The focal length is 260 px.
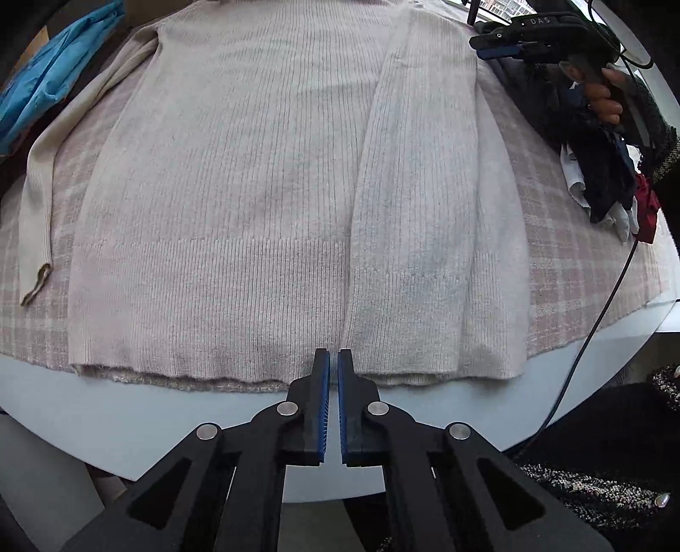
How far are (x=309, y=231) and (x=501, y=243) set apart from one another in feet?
0.498

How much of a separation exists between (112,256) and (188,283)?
7.8 centimetres

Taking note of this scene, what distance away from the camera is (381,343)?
15.8 cm

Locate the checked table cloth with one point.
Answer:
(574, 276)

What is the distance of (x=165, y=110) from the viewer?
167 millimetres

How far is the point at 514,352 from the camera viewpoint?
0.532 ft

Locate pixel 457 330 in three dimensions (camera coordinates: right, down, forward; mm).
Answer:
(81, 31, 163)

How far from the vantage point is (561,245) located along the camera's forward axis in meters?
0.199

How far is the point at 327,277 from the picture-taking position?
164 mm

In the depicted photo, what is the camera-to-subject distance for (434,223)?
0.164 m

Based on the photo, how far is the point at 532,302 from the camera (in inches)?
7.53

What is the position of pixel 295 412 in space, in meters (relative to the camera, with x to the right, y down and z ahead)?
(-0.015, 0.044, 0.083)

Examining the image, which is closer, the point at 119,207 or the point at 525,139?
the point at 119,207

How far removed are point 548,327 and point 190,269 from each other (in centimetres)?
30.8

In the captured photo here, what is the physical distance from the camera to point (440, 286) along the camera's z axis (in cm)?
16.4

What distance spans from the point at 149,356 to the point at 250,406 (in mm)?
80
